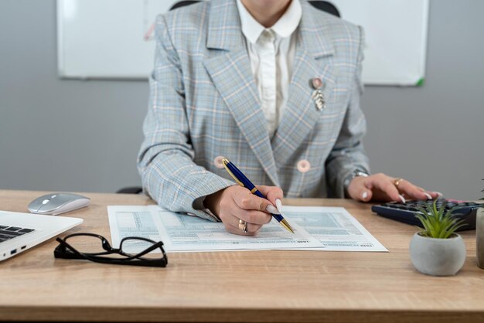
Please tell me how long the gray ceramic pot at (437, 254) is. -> about 6.5 cm
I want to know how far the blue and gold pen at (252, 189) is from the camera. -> about 126.0 cm
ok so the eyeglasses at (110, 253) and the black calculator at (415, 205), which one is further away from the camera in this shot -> the black calculator
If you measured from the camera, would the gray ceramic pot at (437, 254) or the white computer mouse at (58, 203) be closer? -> the gray ceramic pot
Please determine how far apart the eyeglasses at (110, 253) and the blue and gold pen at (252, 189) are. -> about 24.0 cm
